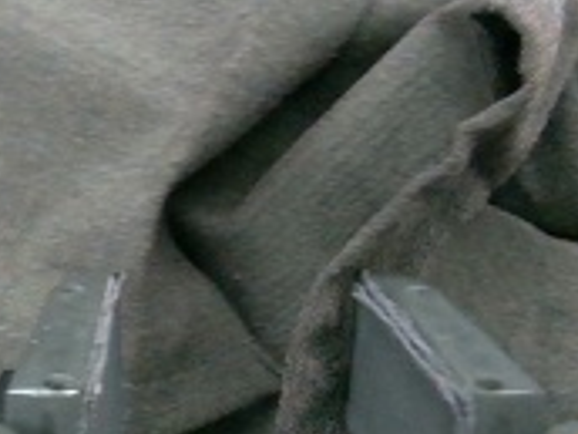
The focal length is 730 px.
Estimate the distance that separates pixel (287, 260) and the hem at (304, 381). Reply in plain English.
From pixel (287, 260) to the hem at (304, 381) it is 2.2cm.

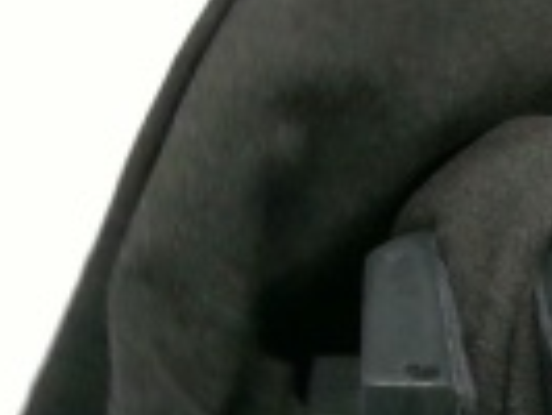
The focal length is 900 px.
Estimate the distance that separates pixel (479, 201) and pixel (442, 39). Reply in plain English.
From pixel (479, 201) to pixel (442, 39) it is 2.1cm.

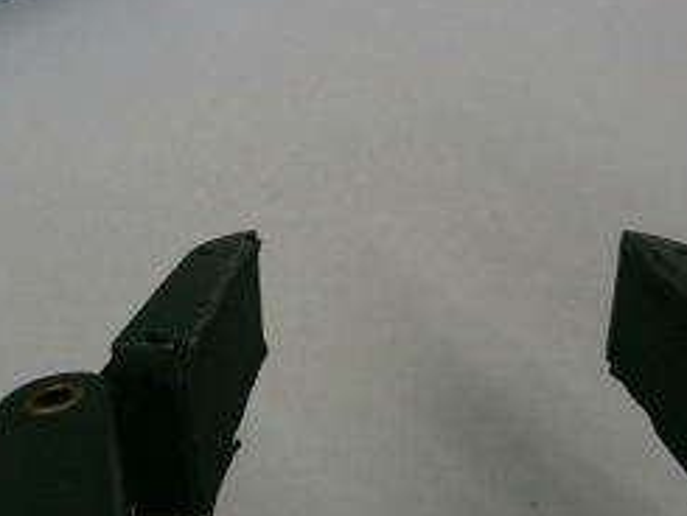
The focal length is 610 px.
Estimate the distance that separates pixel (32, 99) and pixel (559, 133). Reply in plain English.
From pixel (32, 99) to pixel (559, 133) it is 19.4cm.

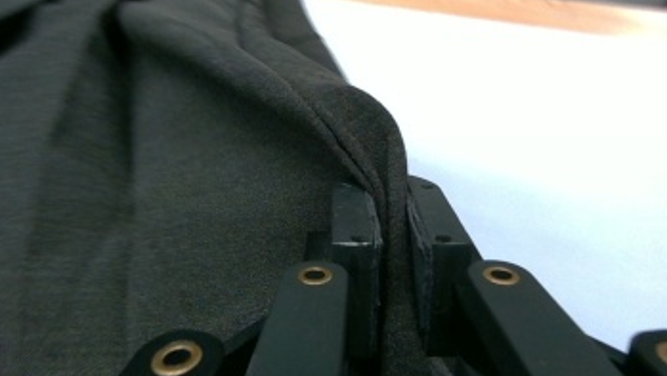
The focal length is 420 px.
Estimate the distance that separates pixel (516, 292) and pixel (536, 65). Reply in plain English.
From pixel (516, 292) to pixel (536, 65) it is 23.8cm.

